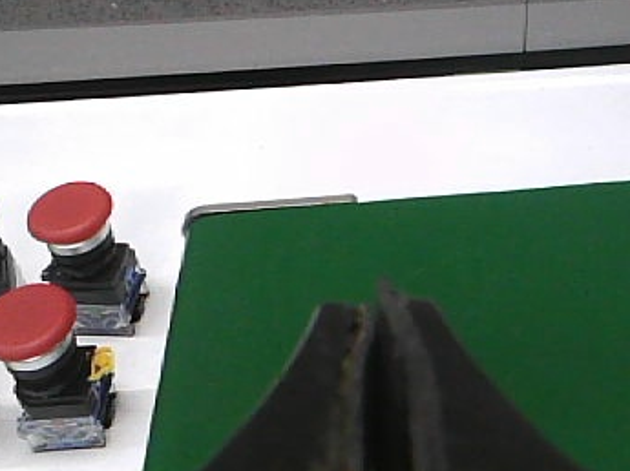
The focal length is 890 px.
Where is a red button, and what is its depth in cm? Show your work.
Pixel: (70, 212)
Edges: (28, 213), (108, 213)
Apparent size = 108 - 28 = 80 px
True size ≈ 3.7 cm
Depth = focal length * true size / apparent size = 890 * 3.7 / 80 = 41.2 cm
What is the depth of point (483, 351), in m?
0.34
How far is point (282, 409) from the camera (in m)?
0.08
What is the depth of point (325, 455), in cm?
7.4
